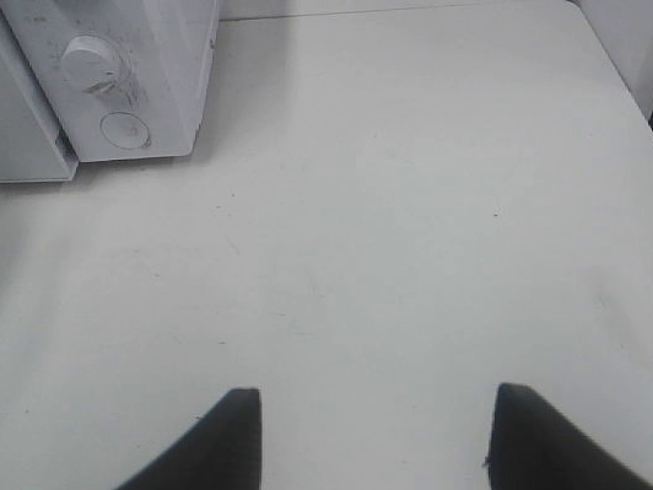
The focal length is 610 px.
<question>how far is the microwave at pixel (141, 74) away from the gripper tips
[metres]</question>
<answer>0.412</answer>
